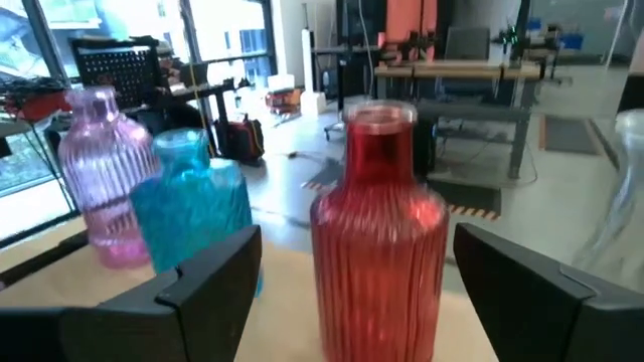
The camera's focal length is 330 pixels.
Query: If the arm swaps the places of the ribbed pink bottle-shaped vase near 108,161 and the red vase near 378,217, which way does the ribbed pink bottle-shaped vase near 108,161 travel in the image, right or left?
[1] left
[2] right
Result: 2
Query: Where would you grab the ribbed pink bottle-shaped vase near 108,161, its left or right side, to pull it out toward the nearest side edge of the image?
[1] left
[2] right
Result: 1
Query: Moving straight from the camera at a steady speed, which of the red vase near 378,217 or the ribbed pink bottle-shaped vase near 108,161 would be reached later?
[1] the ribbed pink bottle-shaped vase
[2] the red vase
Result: 1
